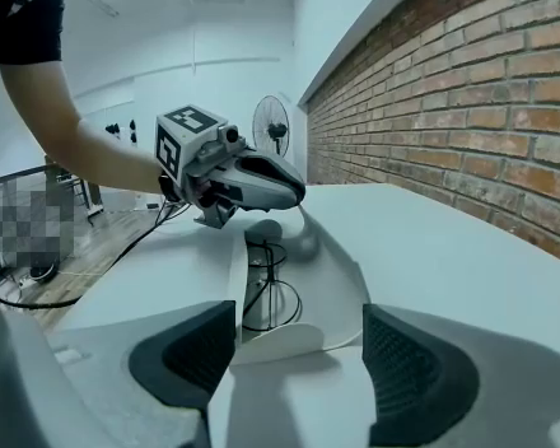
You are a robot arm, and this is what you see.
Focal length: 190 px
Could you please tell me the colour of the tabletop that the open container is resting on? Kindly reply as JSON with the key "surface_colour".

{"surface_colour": "white"}

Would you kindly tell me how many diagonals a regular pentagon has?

A regular pentagon has five diagonals.

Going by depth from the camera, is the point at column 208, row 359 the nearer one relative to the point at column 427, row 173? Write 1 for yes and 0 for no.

1

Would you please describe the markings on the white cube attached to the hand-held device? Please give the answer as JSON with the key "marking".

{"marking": "black and white square fiducial patterns"}

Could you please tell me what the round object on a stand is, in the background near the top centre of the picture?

An electric fan

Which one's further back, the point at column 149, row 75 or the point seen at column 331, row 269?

point at column 149, row 75

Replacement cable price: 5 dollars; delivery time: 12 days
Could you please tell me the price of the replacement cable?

5 dollars

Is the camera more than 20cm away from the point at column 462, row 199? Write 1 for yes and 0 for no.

1

